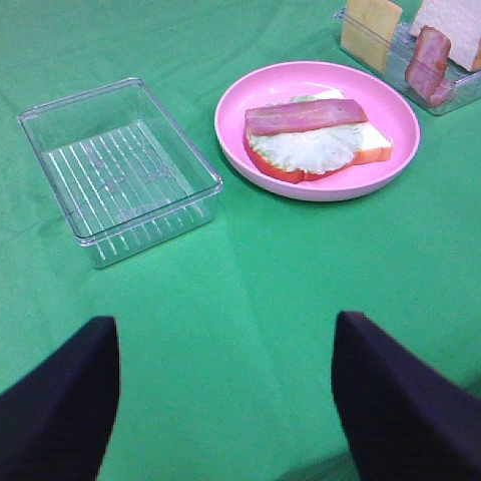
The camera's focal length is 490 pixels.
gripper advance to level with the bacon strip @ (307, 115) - 42cm
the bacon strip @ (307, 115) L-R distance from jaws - right 9cm
